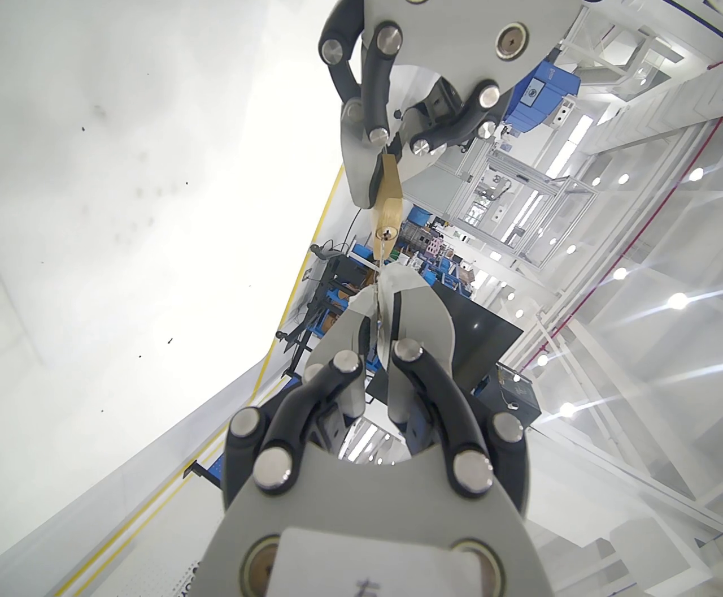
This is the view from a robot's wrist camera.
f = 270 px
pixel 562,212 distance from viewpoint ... 3008 millimeters
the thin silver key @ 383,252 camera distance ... 144 millimeters
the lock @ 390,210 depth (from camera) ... 127 millimeters
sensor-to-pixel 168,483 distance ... 2192 millimeters
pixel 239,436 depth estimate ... 69 millimeters
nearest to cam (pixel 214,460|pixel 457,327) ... pixel 457,327
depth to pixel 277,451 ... 60 millimeters
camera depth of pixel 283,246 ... 471 millimeters
